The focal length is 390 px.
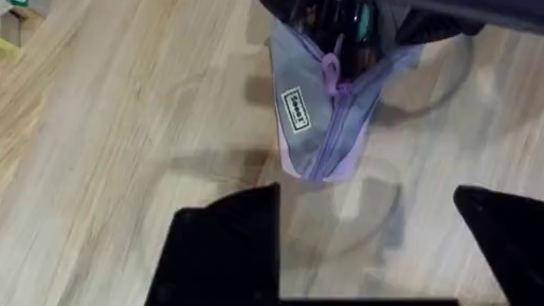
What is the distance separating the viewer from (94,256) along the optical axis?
0.384 meters

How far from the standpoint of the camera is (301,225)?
0.390 metres

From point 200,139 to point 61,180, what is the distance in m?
0.143

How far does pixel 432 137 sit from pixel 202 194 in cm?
24.5

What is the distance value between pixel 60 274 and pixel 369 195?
0.319 m

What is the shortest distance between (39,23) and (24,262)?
0.240m

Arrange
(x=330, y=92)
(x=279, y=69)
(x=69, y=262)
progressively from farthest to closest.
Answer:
1. (x=69, y=262)
2. (x=279, y=69)
3. (x=330, y=92)

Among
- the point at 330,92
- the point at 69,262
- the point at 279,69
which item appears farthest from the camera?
the point at 69,262

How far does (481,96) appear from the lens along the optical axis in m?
0.404

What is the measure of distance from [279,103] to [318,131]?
1.81 inches

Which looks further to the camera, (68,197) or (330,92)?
(68,197)

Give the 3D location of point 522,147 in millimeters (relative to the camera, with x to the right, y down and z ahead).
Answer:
(264, -6, 400)

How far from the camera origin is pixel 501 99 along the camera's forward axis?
1.327 feet

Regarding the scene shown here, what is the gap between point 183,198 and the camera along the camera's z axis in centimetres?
39.1

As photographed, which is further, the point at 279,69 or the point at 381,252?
the point at 381,252

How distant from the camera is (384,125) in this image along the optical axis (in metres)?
0.400

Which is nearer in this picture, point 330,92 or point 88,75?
point 330,92

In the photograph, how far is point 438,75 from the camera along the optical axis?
40.6 centimetres

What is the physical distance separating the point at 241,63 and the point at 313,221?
18.0 centimetres

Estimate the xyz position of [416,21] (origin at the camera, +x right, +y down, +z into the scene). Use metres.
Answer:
(0.108, -0.098, 0.288)

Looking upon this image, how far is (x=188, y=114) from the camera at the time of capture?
0.398 metres

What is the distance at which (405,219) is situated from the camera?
0.392m

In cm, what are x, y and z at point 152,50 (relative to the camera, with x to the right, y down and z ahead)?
(-12.2, -10.6, 40.4)
